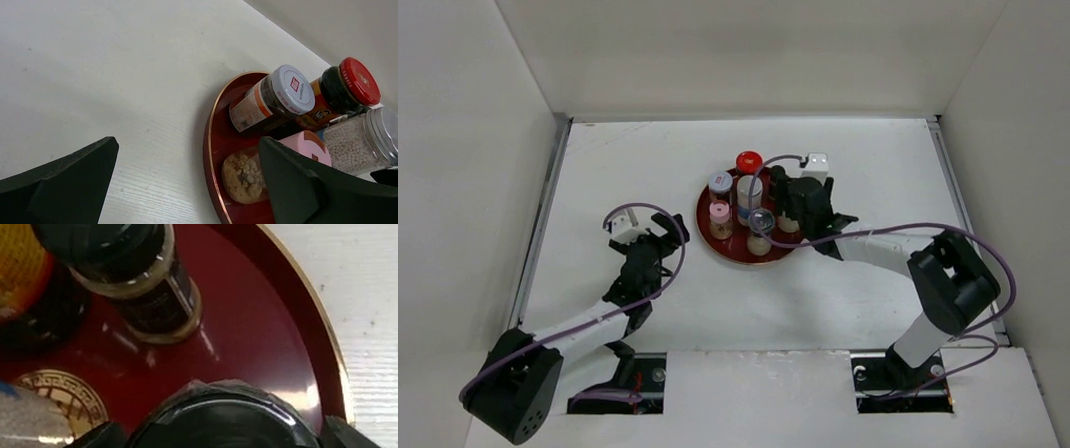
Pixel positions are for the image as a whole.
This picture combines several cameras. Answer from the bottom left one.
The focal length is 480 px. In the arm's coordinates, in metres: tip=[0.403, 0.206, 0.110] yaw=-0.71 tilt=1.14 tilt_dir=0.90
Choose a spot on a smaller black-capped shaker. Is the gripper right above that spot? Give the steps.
Smaller black-capped shaker: at (109, 225)
Where the gripper would land: (222, 430)
Gap right in the picture ~ -0.030 m
Gap up in the picture ~ 0.060 m
Picture right, in the arm's axes = (cos(yaw), sin(yaw)) = (cos(-0.71), sin(-0.71)) = (0.758, -0.652)
Picture up, in the arm's axes = (-sin(yaw), cos(yaw)) = (0.652, 0.758)
Move = gap right * picture right + gap up * picture up = -0.030 * (0.758, -0.652) + 0.060 * (0.652, 0.758) = (0.016, 0.065) m
Target = tip + move = (0.403, 0.206) + (0.016, 0.065) = (0.419, 0.271) m
Length of the move = sqrt(0.016**2 + 0.065**2) = 0.067 m
Lined up (within 0.02 m)? 0.067 >= 0.02, so no
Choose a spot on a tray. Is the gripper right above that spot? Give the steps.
Tray: at (321, 328)
Where the gripper would land: (222, 430)
Gap right in the picture ~ 0.038 m
Gap up in the picture ~ 0.054 m
Picture right, in the arm's axes = (cos(yaw), sin(yaw)) = (cos(-0.71), sin(-0.71)) = (0.758, -0.652)
Picture up, in the arm's axes = (-sin(yaw), cos(yaw)) = (0.652, 0.758)
Move = gap right * picture right + gap up * picture up = 0.038 * (0.758, -0.652) + 0.054 * (0.652, 0.758) = (0.064, 0.016) m
Target = tip + move = (0.403, 0.206) + (0.064, 0.016) = (0.467, 0.222) m
Length of the move = sqrt(0.064**2 + 0.016**2) = 0.066 m
Lined up (within 0.02 m)? 0.066 >= 0.02, so no
